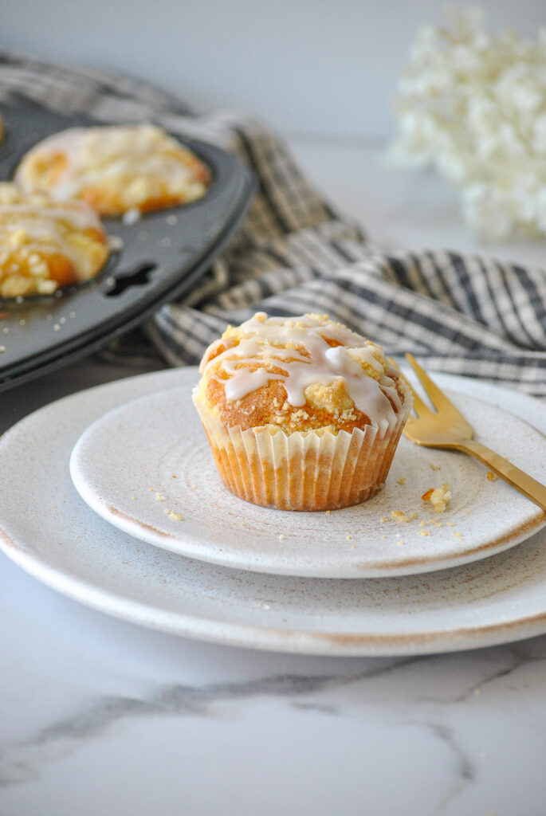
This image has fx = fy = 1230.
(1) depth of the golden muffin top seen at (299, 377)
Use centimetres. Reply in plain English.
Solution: From the lens, the golden muffin top seen at (299, 377) is about 40.6 cm away.
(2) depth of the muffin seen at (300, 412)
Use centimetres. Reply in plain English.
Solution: From the lens, the muffin seen at (300, 412) is about 40.4 cm away.
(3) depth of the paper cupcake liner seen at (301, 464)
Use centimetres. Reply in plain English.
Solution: From the lens, the paper cupcake liner seen at (301, 464) is about 40.5 cm away.
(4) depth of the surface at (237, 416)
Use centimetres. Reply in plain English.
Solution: From the lens, the surface at (237, 416) is about 40.8 cm away.
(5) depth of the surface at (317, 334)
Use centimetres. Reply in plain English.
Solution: From the lens, the surface at (317, 334) is about 42.7 cm away.
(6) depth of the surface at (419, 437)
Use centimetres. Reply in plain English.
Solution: From the lens, the surface at (419, 437) is about 43.7 cm away.
